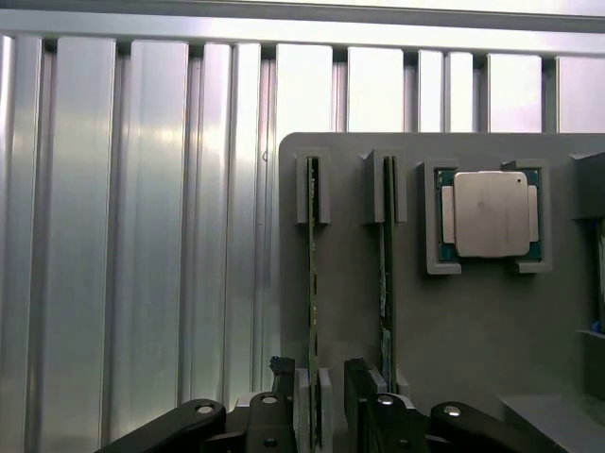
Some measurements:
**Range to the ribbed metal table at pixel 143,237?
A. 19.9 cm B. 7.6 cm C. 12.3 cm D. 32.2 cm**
A

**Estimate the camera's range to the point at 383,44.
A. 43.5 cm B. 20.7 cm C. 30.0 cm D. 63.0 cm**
B

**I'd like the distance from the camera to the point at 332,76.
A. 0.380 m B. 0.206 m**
B

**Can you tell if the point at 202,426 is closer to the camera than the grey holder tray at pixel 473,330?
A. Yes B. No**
A

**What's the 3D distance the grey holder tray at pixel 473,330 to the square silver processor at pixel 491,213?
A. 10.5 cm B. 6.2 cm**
B

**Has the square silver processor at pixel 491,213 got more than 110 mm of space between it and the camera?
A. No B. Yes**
B

